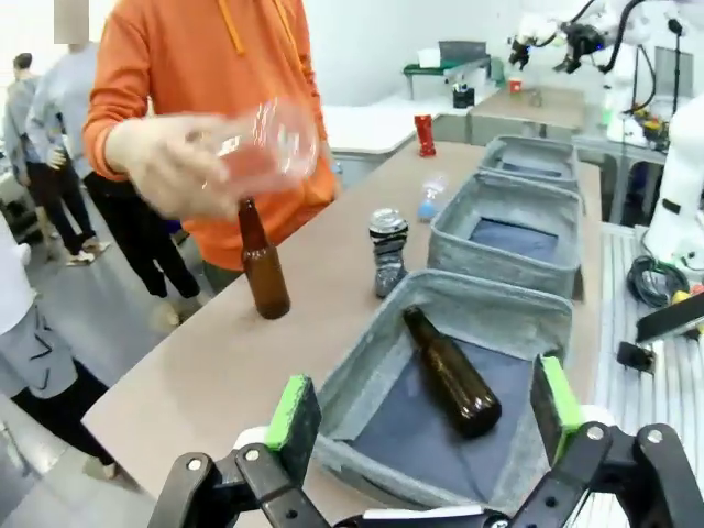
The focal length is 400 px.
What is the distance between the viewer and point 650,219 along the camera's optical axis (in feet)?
6.235

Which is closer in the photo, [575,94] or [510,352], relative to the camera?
[510,352]

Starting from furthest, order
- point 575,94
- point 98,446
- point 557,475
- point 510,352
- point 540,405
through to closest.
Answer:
point 575,94
point 98,446
point 510,352
point 540,405
point 557,475

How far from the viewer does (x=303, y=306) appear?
24.53 inches

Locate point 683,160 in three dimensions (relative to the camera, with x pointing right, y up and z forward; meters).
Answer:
(0.733, 0.243, 0.637)

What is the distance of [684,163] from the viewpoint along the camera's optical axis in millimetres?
639

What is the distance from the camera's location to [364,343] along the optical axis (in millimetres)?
440

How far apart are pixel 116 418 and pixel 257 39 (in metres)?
0.704

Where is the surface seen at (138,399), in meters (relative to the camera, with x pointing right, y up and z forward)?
(-0.301, -0.182, 0.485)

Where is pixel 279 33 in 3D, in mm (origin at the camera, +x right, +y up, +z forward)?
(-144, 471, 690)

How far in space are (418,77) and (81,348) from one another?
8.596 ft

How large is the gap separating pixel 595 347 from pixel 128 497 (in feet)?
5.355

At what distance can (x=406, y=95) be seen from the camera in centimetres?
229.4

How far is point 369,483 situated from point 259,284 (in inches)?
12.91

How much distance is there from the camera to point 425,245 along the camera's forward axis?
2.387 ft

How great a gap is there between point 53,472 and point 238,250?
1557 millimetres

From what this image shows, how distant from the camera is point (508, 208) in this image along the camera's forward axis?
0.742 metres

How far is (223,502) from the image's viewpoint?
0.288 ft

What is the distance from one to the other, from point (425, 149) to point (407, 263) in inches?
21.66

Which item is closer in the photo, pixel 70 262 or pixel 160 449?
pixel 160 449

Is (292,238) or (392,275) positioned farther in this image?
(292,238)

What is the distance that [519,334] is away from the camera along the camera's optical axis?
19.01 inches

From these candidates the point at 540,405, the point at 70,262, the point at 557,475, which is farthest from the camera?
the point at 70,262
